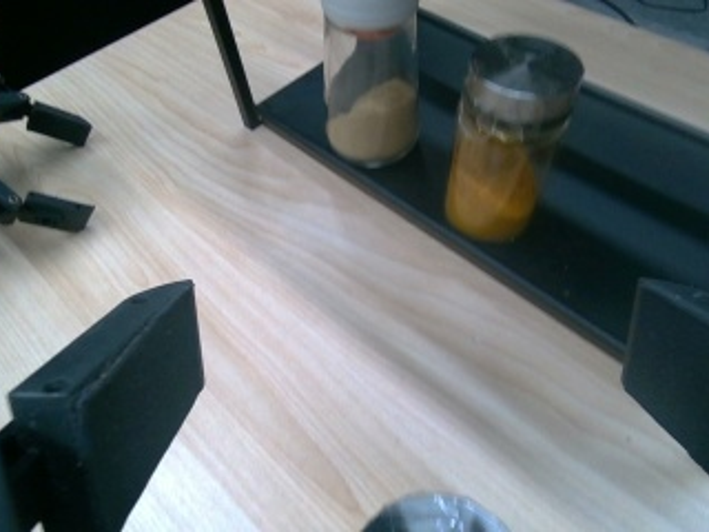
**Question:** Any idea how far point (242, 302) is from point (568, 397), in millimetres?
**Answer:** That's roughly 187 millimetres.

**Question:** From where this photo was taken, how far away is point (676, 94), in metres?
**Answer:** Point (676, 94) sits about 0.38 metres away.

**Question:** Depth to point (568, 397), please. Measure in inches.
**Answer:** About 10 inches from the camera.

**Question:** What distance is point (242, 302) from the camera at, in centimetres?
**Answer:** Roughly 29 centimetres.

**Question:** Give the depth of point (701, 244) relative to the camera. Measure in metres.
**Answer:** The depth is 0.28 metres.

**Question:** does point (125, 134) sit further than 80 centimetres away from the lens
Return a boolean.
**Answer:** false

